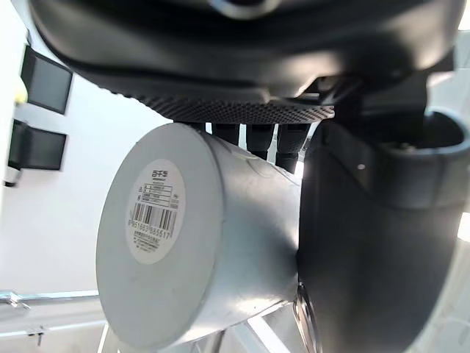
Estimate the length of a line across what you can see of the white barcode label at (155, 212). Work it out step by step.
Actual span ≈ 3.3 cm
Endpoints: (151, 263), (160, 159)
Span in the image = √((160 − 151)² + (263 − 159)²) = 104 px
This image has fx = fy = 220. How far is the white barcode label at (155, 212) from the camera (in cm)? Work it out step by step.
Depth = focal length × actual span / span in the image = 220 × 3.3 / 104 = 7.0 cm
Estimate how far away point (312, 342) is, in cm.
6.4
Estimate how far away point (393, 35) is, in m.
0.039
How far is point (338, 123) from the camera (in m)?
0.050
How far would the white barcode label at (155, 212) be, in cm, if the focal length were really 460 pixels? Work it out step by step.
Depth = focal length × actual span / span in the image = 460 × 3.3 / 104 = 14.6 cm
